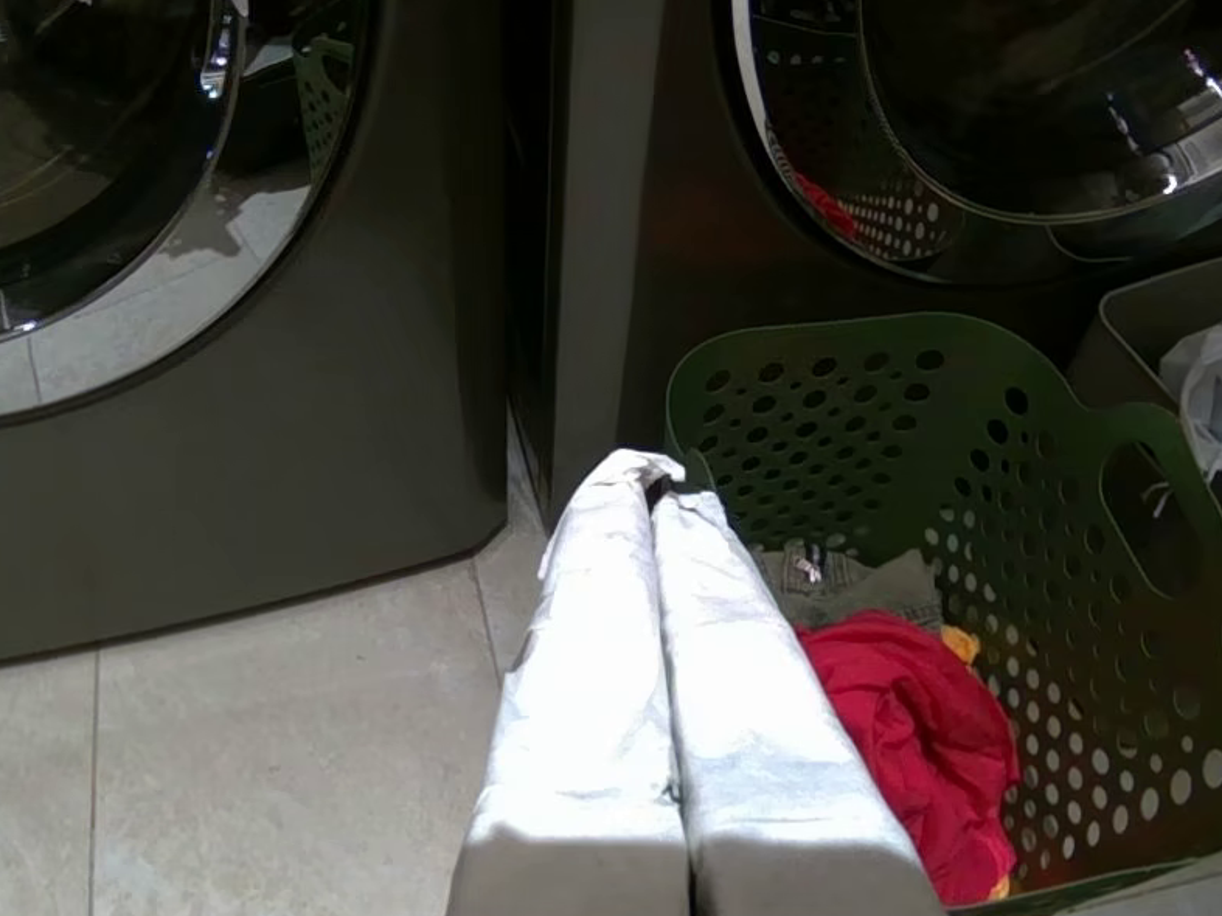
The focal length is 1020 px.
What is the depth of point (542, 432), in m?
0.843
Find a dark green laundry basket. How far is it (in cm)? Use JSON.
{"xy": [958, 447], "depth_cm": 75.2}
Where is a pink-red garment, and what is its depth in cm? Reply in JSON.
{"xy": [912, 725], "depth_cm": 65.8}
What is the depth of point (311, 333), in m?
0.652
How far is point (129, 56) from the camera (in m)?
0.490
